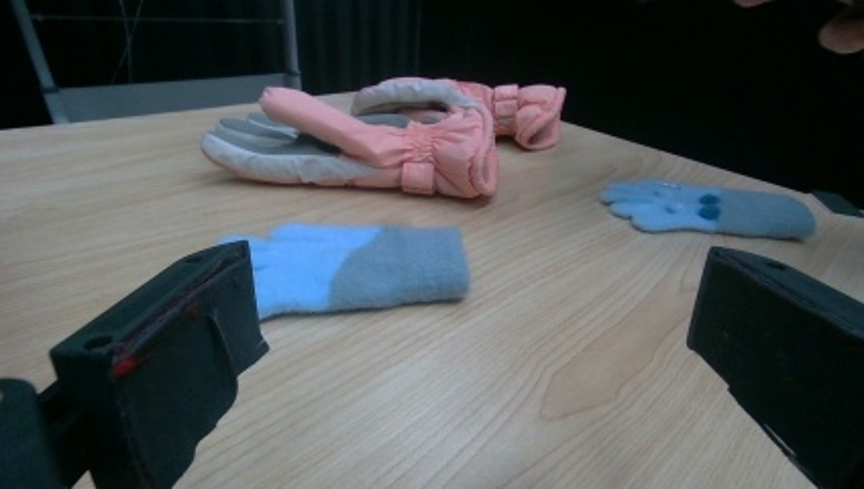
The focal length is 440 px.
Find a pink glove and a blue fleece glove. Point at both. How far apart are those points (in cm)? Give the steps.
Pink glove: at (522, 106), depth ≈ 40.7 cm
Blue fleece glove: at (665, 206), depth ≈ 31.6 cm
Difference across the image ≈ 13.0 cm
Depth difference = 40.7 − 31.6 = 9.1 cm
Distance = √(difference across the image² + depth difference²) = √(13.0² + 9.1²) = 15.9 cm
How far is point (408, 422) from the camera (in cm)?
15.4
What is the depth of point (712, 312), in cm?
8.4
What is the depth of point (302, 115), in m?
0.294
